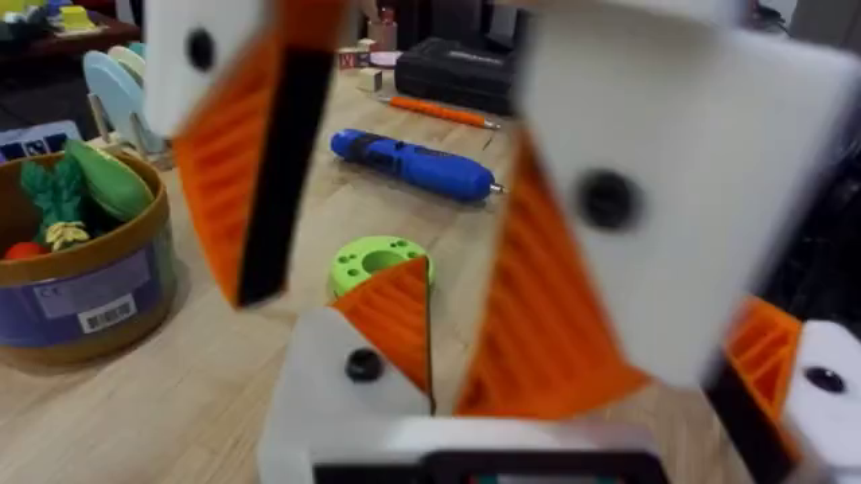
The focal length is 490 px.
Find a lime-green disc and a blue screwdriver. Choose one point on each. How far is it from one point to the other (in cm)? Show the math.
Lime-green disc: pixel (378, 253), depth ≈ 43.6 cm
Blue screwdriver: pixel (447, 174), depth ≈ 53.4 cm
Gap across the image ≈ 10.7 cm
Depth gap = 53.4 - 43.6 = 9.8 cm
Distance = sqrt(gap across the image^2 + depth gap^2) = sqrt(10.7^2 + 9.8^2) = 14.5 cm
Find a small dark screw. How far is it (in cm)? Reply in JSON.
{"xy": [363, 369], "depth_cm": 10.8}
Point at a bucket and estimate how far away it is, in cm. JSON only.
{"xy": [88, 293], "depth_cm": 29.9}
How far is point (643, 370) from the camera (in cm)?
10.0
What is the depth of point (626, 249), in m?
0.092
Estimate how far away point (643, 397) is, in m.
0.355
